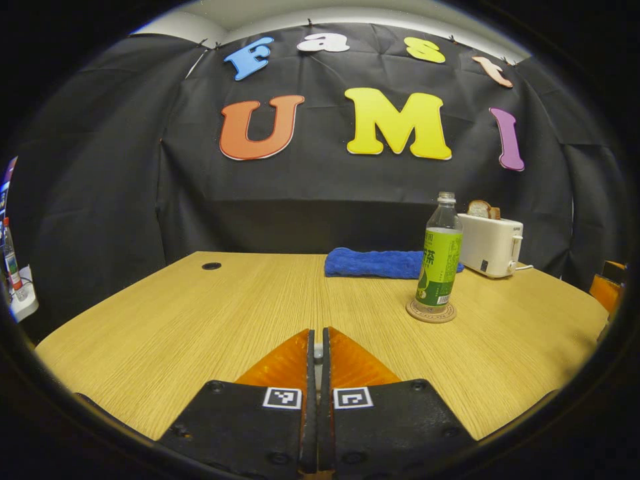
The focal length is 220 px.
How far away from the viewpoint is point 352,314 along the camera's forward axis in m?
0.306

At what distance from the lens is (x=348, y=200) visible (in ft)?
2.068

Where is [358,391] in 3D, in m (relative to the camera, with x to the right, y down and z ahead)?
(0.016, 0.070, 0.065)

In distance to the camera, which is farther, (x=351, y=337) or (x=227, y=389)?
(x=351, y=337)

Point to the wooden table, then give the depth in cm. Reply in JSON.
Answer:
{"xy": [191, 320], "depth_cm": 25.9}

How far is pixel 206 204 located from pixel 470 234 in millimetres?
844

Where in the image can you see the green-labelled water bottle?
(441,257)

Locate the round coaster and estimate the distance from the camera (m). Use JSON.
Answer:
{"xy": [431, 311], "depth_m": 0.282}

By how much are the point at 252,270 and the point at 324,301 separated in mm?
235

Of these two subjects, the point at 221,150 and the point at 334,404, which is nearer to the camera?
the point at 334,404

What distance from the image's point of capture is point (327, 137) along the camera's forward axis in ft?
2.031

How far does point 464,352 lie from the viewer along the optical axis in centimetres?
18.0

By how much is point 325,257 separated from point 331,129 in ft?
1.552

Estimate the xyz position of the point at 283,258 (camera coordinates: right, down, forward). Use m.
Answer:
(-0.108, 0.062, 0.622)

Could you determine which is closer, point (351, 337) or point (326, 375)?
point (326, 375)

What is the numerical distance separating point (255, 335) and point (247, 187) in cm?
55.7

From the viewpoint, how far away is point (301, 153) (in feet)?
2.079

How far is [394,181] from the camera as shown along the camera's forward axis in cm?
60.8

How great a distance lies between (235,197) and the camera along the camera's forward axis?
0.662 m

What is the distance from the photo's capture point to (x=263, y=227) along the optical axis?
0.677 m
